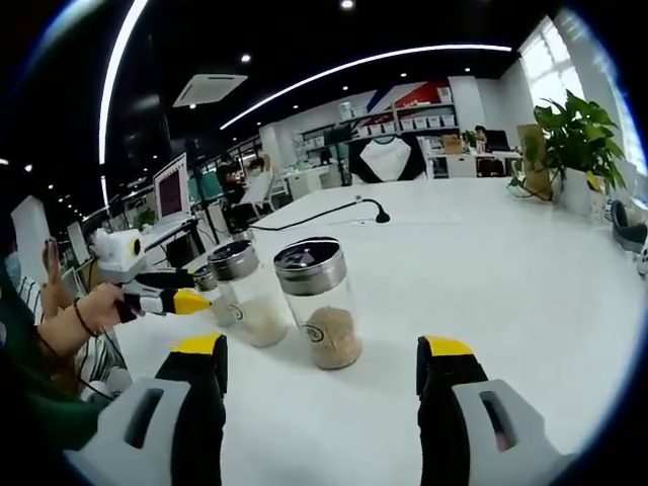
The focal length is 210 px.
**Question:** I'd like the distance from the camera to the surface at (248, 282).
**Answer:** 8.0 in from the camera.

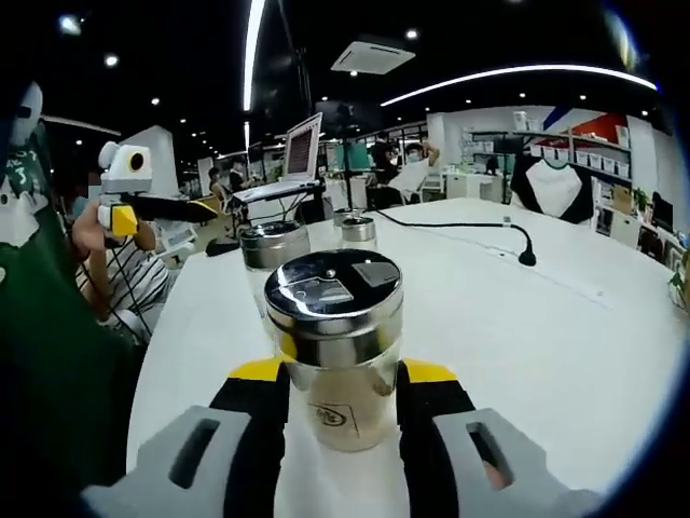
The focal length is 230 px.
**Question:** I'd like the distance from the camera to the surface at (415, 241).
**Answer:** 18.2 in from the camera.

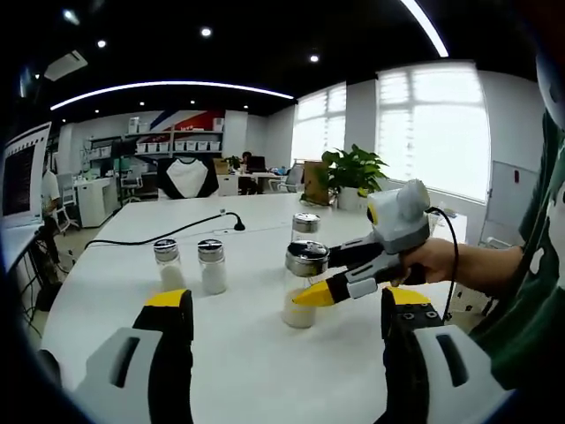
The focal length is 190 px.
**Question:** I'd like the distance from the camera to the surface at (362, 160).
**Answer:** 36.7 in from the camera.

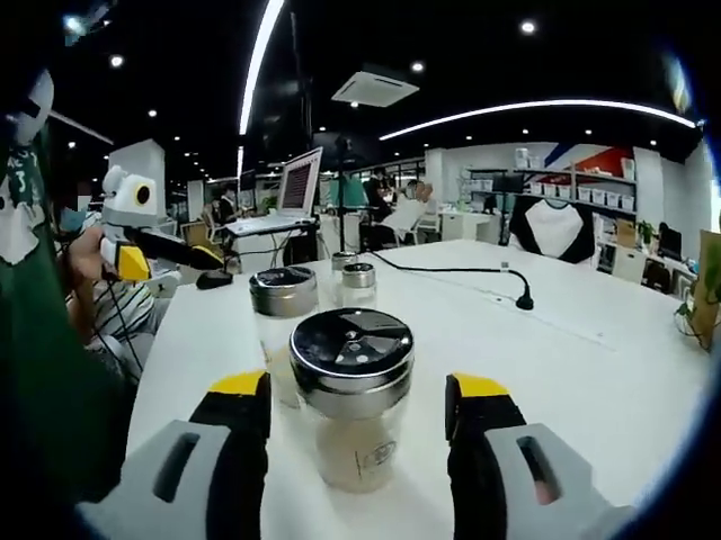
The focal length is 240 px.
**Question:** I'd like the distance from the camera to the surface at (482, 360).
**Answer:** 9.5 in from the camera.

